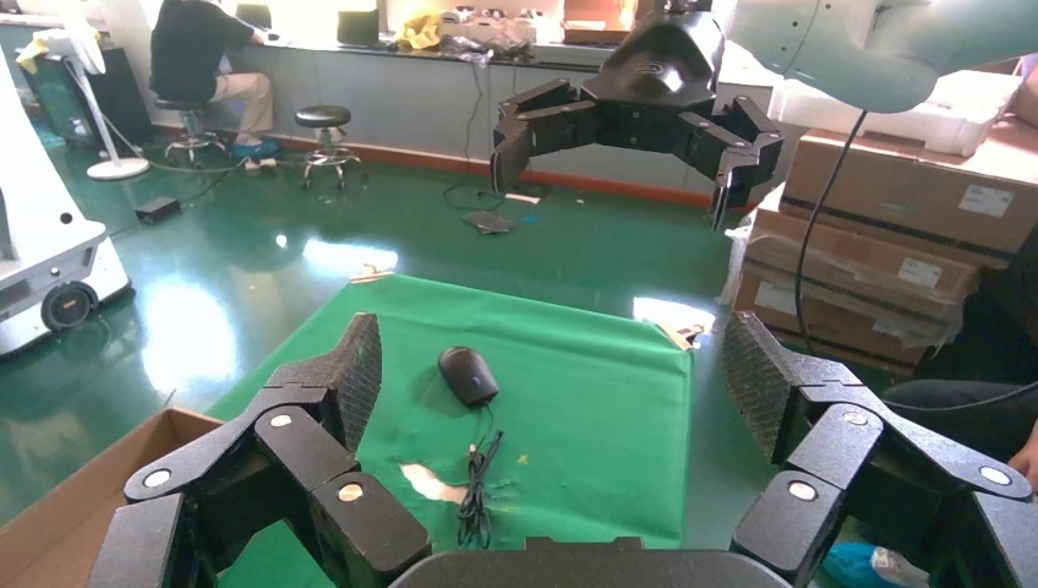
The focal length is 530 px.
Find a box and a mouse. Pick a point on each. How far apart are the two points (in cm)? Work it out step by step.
Box: at (52, 539), depth ≈ 52.1 cm
Mouse: at (463, 364), depth ≈ 74.0 cm
Difference across the image ≈ 41.0 cm
Depth difference = 74.0 - 52.1 = 21.9 cm
Total distance = sqrt(difference across the image^2 + depth difference^2) = sqrt(41.0^2 + 21.9^2) = 46.5 cm
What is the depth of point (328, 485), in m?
0.09
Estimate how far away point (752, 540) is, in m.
0.07
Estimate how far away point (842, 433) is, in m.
0.10
